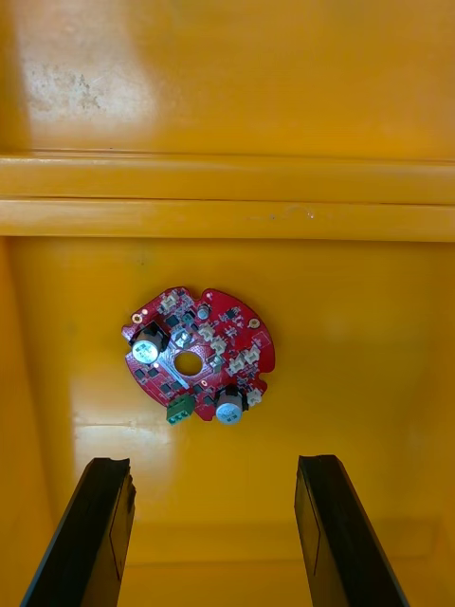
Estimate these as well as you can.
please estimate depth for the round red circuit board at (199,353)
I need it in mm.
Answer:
around 226 mm
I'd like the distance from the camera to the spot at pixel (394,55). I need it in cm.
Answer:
around 18.9 cm
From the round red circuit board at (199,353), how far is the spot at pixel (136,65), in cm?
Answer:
around 15.9 cm
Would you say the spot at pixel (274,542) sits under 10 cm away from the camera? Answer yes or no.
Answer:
no
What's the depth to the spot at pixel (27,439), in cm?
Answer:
around 24.1 cm
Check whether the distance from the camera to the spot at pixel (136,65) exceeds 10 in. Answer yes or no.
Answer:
no
